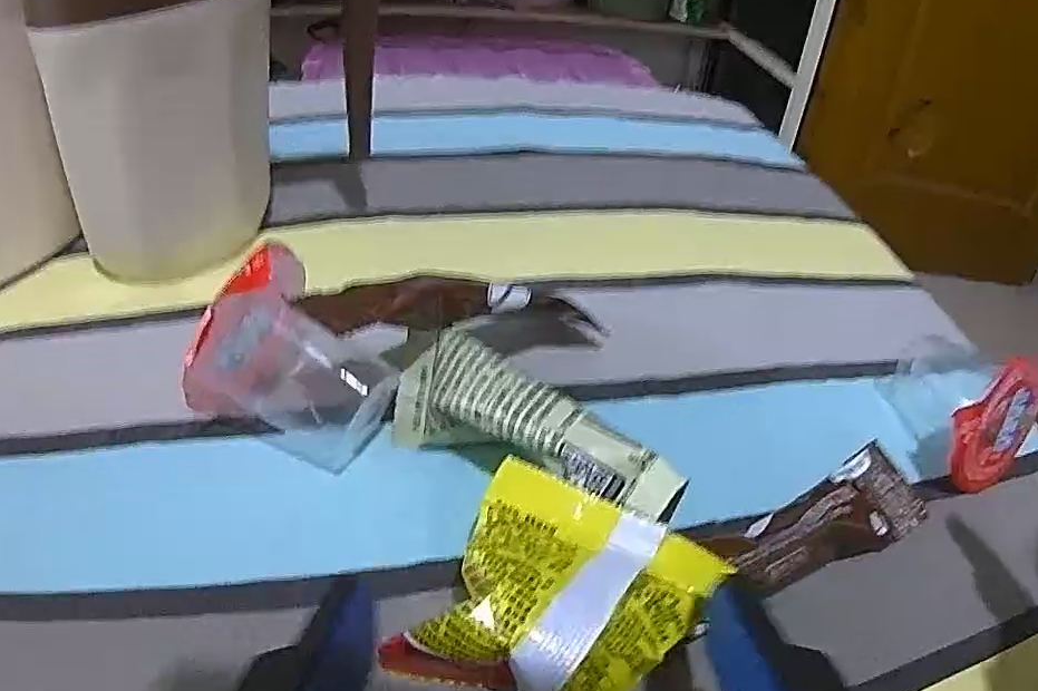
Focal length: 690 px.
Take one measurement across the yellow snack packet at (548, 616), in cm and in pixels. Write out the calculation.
Actual size ≈ 4.0 cm
Edge pixels: (462, 557), (640, 679)
Size in pixels = √((640 - 462)² + (679 - 557)²) = 216 px
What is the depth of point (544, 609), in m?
0.111
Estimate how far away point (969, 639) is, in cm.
14.7
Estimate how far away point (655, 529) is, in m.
0.136
